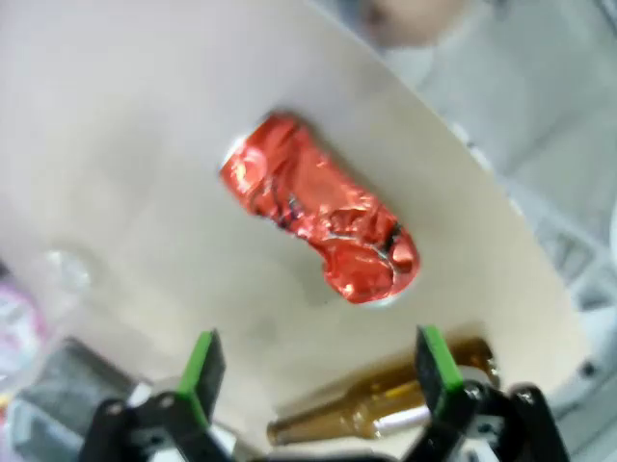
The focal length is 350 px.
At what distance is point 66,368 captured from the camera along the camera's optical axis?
244mm

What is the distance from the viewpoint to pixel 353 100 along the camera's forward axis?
204mm

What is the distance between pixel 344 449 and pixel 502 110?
338mm

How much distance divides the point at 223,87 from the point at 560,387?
1.413 feet

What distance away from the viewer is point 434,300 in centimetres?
25.1

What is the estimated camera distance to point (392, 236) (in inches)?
7.42

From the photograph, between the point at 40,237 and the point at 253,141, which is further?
the point at 40,237

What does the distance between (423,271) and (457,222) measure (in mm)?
43

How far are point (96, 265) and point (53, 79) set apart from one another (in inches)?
6.03

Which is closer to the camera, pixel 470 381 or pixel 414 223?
pixel 470 381

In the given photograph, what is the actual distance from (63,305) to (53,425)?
113 mm

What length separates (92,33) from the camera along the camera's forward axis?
0.605 feet

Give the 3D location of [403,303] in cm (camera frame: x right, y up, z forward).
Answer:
(7.0, -4.9, 25.2)

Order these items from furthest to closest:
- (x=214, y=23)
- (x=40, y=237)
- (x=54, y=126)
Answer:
(x=40, y=237), (x=54, y=126), (x=214, y=23)

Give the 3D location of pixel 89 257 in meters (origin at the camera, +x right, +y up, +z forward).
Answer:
(-0.178, -0.016, 0.246)

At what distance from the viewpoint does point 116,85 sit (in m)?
0.199

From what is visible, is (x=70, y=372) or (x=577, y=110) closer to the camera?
(x=577, y=110)

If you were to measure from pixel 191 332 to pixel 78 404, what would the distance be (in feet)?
0.411

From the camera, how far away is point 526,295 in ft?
0.817

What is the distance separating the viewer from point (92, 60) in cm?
19.2

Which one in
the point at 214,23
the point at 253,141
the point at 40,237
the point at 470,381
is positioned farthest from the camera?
the point at 40,237

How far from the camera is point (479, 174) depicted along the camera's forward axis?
217 millimetres

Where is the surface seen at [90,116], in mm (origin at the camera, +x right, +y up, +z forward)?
(-157, 87, 207)
